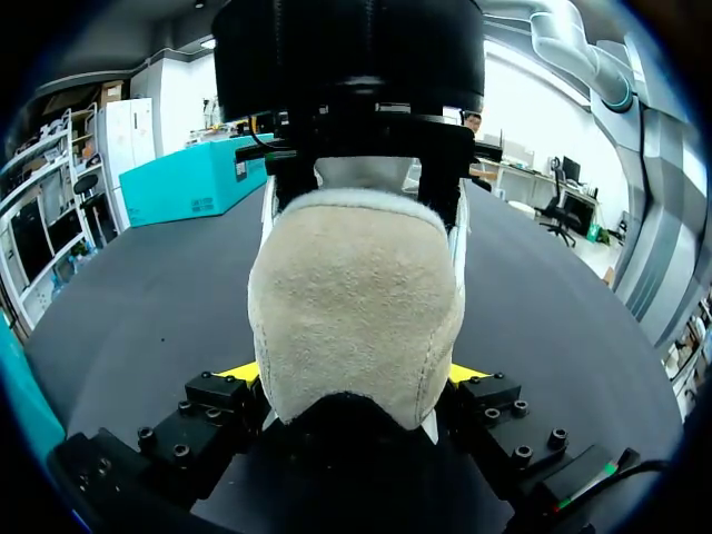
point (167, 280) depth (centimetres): 20.8
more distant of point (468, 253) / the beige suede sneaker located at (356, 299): point (468, 253)
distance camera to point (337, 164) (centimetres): 10.5
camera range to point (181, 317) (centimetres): 16.6
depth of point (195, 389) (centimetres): 6.0
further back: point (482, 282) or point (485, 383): point (482, 282)
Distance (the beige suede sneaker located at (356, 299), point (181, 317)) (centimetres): 19.3
